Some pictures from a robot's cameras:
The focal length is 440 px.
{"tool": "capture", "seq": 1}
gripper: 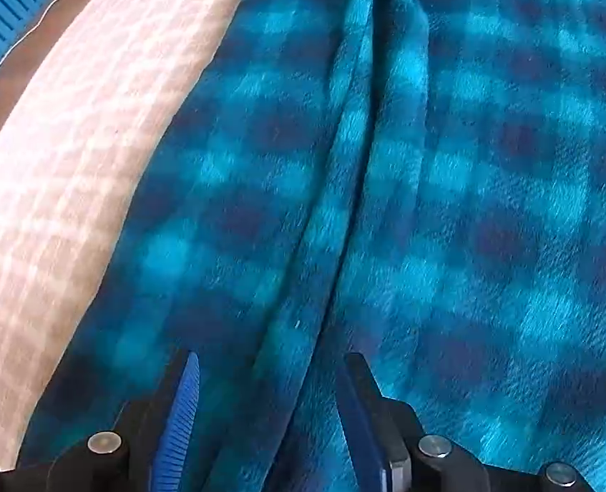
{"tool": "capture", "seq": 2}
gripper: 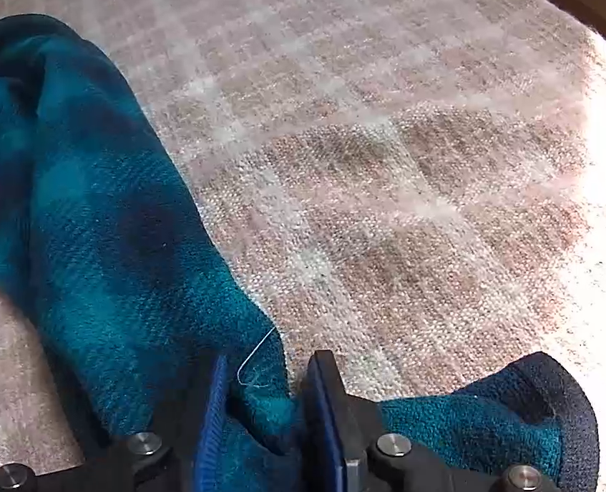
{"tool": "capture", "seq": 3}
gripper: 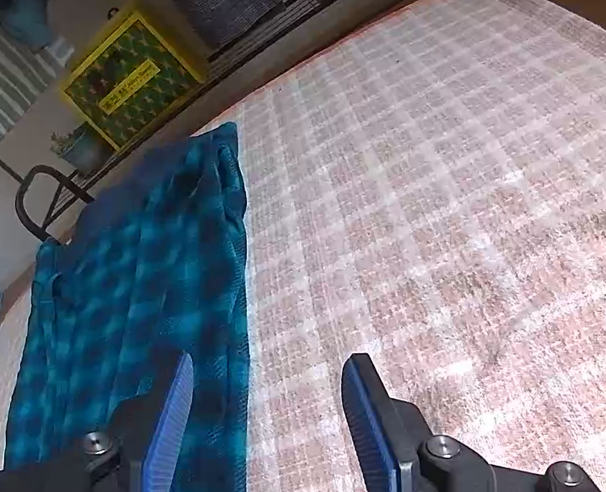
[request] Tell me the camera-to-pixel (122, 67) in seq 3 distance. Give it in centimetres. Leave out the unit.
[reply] 98.0
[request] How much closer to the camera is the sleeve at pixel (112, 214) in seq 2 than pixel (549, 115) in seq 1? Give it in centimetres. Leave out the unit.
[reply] 4.1
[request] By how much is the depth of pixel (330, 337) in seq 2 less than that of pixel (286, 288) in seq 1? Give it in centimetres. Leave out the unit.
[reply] 4.9
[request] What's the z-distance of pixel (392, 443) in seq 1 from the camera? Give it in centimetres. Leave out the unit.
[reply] 7.8
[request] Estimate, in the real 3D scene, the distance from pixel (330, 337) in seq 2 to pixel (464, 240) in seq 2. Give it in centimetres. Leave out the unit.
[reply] 5.7
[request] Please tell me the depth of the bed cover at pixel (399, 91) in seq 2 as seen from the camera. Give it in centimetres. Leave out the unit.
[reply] 17.9
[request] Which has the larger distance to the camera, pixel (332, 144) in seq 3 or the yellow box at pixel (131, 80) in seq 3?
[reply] yellow box at pixel (131, 80) in seq 3
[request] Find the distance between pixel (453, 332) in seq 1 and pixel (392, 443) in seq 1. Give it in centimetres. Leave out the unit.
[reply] 9.4
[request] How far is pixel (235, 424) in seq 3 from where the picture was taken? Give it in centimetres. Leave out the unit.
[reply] 27.5
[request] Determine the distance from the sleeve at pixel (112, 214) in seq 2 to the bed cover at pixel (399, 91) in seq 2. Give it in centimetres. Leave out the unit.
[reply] 12.7
